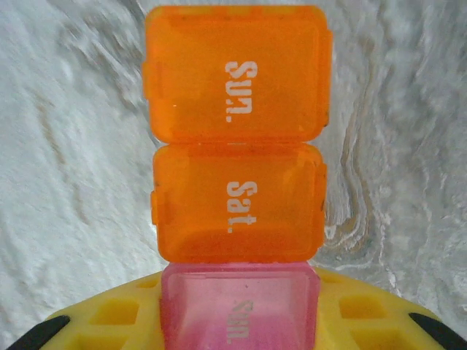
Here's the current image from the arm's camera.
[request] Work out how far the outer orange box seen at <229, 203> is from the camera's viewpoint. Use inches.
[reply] 2.6 in.
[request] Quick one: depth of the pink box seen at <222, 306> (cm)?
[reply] 7.0 cm.
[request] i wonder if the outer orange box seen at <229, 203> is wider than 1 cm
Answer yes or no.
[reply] Yes.
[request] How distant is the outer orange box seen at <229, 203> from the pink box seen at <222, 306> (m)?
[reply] 0.026 m.
